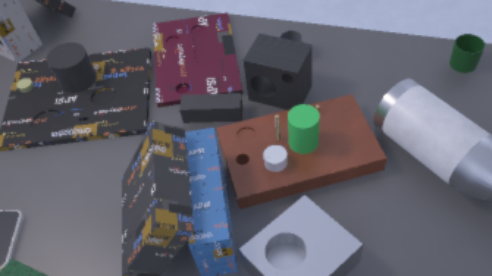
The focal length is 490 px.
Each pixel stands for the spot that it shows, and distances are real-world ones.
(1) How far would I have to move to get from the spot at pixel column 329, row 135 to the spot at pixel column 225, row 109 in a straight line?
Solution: roughly 13.6 cm
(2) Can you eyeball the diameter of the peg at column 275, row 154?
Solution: roughly 2.6 cm
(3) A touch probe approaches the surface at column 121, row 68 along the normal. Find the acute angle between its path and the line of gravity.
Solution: roughly 0 deg
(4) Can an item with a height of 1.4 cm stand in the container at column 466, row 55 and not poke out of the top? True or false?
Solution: true
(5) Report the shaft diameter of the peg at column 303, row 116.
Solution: roughly 3.5 cm
